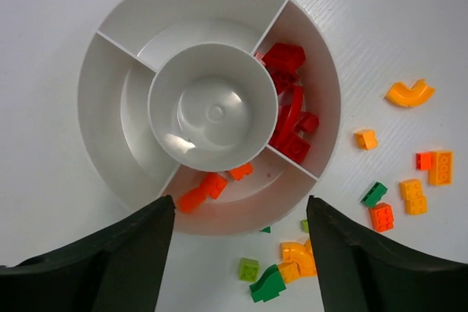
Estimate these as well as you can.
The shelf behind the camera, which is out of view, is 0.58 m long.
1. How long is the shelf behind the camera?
The shelf behind the camera is 0.58 m long.
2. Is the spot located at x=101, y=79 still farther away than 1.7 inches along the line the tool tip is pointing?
yes
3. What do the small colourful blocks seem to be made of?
Hard plastic
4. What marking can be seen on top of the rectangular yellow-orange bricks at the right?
They have small raised round studs on top.
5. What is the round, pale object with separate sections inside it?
It is a divided tray with a round cup in the middle.
